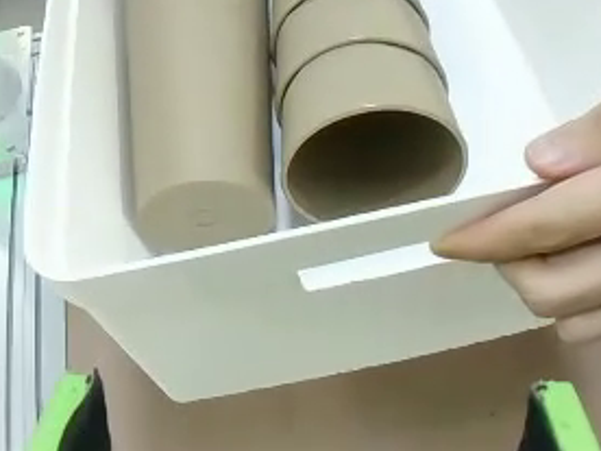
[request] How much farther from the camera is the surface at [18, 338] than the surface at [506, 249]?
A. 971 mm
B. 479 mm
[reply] B
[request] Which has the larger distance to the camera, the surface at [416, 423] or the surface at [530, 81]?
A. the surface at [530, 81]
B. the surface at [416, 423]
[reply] B
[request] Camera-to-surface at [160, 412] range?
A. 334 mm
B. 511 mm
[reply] B
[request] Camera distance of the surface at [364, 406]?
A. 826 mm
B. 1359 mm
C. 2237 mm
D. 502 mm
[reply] D
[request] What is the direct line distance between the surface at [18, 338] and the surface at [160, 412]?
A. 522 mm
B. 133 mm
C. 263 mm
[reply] C
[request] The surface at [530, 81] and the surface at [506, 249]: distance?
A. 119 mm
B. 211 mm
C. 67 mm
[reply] B
